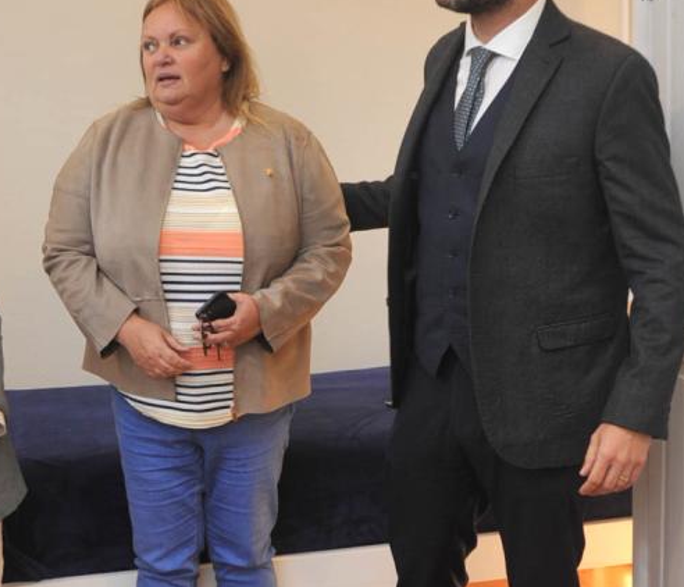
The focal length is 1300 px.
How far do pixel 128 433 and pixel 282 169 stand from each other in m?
0.60

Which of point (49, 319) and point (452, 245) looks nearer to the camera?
point (452, 245)

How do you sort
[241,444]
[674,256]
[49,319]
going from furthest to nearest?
[49,319]
[241,444]
[674,256]

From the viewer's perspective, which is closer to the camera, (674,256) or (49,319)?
(674,256)

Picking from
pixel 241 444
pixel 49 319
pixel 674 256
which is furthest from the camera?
pixel 49 319

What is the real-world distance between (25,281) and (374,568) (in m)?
1.44

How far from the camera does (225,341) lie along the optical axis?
2.43 m

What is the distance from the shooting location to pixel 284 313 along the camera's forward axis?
2.45 meters

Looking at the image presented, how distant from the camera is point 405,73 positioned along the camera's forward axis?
4.00 metres

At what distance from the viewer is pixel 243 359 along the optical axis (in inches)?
97.6

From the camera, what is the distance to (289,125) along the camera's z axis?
2566mm

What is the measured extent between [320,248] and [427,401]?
0.39 meters

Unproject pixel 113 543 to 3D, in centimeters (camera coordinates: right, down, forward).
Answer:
(-49, 54, 276)

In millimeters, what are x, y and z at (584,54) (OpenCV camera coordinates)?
(389, -382, 2169)

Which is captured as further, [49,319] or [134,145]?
[49,319]

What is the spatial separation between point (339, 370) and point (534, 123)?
1.88 m

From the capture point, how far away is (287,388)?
8.33 ft

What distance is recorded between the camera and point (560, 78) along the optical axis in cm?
216

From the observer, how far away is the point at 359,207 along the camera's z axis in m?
2.77

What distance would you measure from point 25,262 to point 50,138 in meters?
0.36

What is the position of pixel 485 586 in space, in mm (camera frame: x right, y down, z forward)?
(405, 825, 3675)

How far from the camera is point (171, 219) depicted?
7.96 feet

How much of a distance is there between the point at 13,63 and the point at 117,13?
1.07 ft
